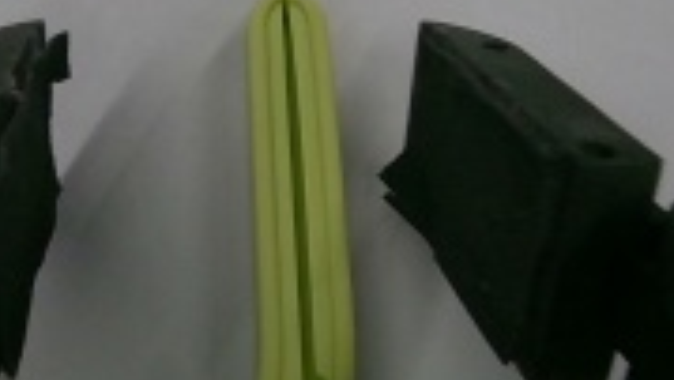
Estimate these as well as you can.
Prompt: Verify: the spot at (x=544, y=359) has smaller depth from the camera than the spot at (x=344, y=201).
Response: yes

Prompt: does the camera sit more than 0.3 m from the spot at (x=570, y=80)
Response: no

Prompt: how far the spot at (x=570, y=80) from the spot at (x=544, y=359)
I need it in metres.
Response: 0.053 m

